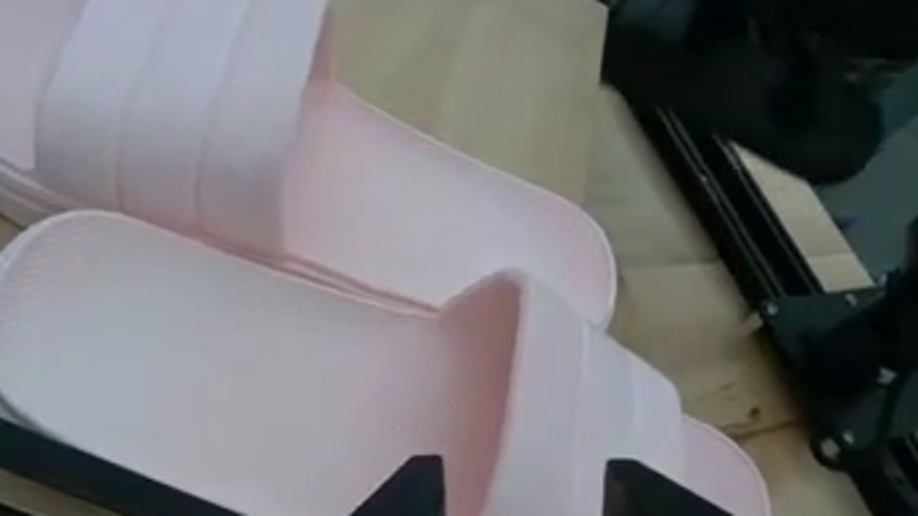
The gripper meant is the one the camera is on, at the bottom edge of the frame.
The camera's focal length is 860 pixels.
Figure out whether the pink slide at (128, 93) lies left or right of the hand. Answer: left
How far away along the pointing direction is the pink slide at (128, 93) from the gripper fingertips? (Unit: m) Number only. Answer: 0.155
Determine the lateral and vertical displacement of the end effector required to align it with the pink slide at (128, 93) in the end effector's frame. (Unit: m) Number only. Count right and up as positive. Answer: -0.101, 0.043
